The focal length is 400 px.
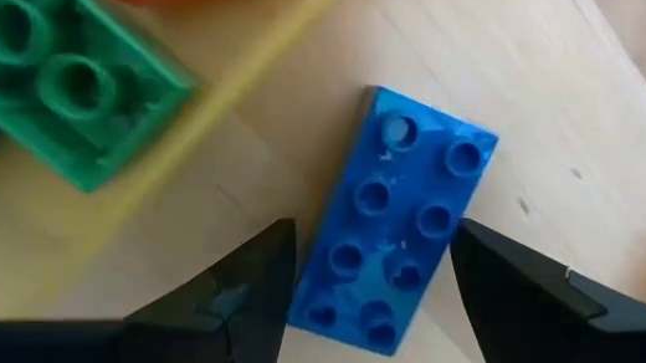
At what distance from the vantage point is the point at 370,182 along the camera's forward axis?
0.315 ft

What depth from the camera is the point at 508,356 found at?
82 millimetres

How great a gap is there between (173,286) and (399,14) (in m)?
0.099

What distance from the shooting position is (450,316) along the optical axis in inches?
4.96

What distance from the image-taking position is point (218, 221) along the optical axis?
116mm

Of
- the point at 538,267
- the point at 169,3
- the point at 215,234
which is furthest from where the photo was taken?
the point at 215,234

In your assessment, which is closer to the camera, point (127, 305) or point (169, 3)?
point (169, 3)

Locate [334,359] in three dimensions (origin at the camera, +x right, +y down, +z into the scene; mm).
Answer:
(4, 56, 129)

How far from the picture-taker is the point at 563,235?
0.395 ft

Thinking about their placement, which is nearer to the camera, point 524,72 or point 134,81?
point 134,81

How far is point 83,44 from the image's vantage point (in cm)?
8.5

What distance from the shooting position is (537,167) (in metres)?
0.115

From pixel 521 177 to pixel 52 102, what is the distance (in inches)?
4.61

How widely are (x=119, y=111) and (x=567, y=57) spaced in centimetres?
11.4

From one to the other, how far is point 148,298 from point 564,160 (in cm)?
12.9

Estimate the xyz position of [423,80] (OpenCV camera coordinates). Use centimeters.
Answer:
(2.7, -2.8, 10.8)

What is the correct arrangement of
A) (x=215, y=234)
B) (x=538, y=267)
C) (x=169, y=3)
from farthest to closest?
(x=215, y=234), (x=169, y=3), (x=538, y=267)

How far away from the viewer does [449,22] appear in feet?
0.341

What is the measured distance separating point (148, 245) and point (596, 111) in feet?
0.439

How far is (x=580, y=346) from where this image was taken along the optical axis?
0.197ft

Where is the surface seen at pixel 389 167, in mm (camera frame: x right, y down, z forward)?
(16, -4, 98)

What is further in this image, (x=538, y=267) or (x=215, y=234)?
(x=215, y=234)

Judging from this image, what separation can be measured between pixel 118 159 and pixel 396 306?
0.242 ft
